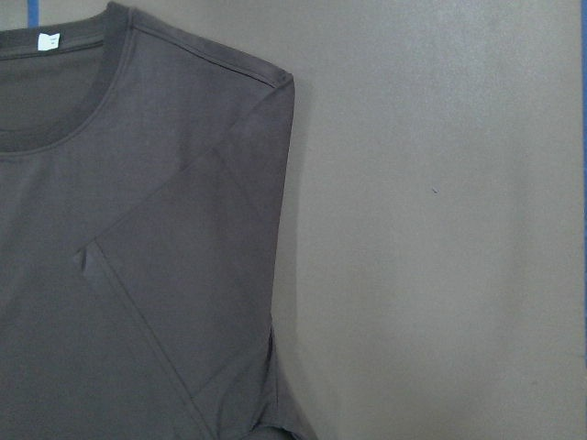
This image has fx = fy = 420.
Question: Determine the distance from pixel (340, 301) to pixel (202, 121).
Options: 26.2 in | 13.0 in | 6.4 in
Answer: 6.4 in

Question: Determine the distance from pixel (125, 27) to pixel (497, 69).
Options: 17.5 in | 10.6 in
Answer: 10.6 in

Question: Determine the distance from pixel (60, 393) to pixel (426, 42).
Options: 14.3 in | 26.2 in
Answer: 14.3 in

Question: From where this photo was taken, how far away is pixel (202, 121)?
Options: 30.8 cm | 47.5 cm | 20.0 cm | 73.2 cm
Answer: 30.8 cm

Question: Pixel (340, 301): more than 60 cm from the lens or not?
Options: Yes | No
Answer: No

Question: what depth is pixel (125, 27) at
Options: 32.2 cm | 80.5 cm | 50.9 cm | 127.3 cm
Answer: 32.2 cm

